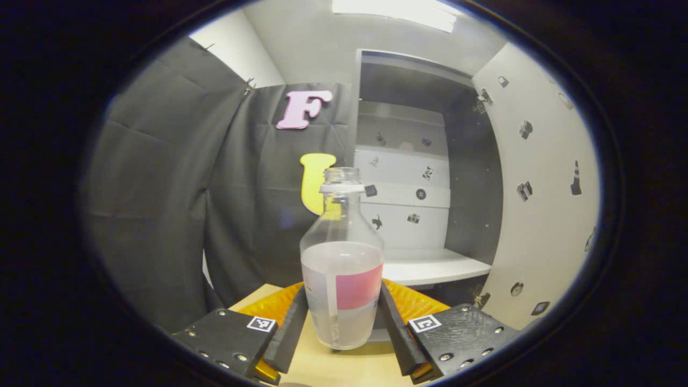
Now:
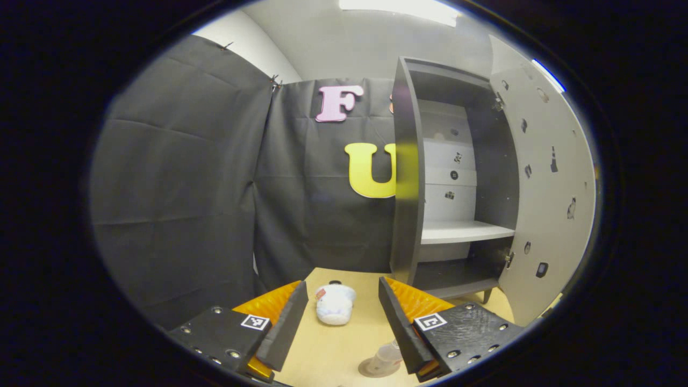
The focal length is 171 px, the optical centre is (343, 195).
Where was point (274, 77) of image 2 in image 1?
[249, 81]
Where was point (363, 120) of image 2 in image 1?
[326, 128]
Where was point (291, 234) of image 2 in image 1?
[239, 247]
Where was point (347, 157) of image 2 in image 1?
[302, 168]
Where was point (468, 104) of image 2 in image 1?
[447, 107]
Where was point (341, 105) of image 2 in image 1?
[305, 111]
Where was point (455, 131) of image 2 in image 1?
[427, 141]
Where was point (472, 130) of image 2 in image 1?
[449, 140]
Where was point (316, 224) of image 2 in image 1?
[263, 240]
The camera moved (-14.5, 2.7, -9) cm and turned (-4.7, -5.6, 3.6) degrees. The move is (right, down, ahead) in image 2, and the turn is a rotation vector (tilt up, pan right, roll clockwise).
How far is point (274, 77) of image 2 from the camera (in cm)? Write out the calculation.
Same point in image 1: (249, 81)
Lens distortion: too large to triangulate
Depth by eye ≈ 93.1 cm
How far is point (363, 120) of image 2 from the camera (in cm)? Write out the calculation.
Same point in image 1: (326, 128)
Lens distortion: too large to triangulate
Depth by eye ≈ 85.7 cm
